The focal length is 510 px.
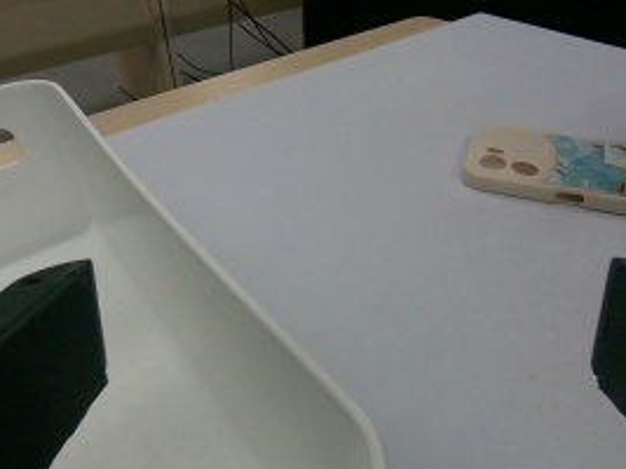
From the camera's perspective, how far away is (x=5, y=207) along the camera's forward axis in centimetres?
28.5

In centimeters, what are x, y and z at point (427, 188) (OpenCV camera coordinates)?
(8.0, -3.2, 35.5)

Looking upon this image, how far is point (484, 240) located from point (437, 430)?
0.444 feet

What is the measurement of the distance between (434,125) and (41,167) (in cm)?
29.7

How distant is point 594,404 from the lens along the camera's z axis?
0.221m

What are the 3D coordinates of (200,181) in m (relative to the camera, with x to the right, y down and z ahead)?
(-0.081, -0.038, 0.367)

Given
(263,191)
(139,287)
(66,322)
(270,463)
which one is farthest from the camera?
(263,191)

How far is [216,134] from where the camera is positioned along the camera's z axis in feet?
1.383

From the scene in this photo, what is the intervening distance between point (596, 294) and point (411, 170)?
15.1cm

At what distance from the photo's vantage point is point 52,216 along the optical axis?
0.987 feet

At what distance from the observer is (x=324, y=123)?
43.6 cm

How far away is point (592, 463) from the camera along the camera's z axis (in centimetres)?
20.1

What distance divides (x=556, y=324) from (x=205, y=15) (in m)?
1.675

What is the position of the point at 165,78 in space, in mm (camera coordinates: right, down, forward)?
(-500, -527, 1716)

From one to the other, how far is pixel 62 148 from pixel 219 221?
0.329 ft

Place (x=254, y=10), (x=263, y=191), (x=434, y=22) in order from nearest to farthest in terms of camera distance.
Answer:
1. (x=263, y=191)
2. (x=434, y=22)
3. (x=254, y=10)

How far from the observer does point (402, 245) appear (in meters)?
0.307

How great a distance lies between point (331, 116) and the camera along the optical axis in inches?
17.55

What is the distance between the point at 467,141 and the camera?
1.328 feet

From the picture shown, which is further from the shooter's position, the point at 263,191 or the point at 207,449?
the point at 263,191

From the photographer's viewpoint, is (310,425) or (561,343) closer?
(310,425)

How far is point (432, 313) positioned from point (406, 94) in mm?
274

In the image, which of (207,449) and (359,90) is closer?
(207,449)
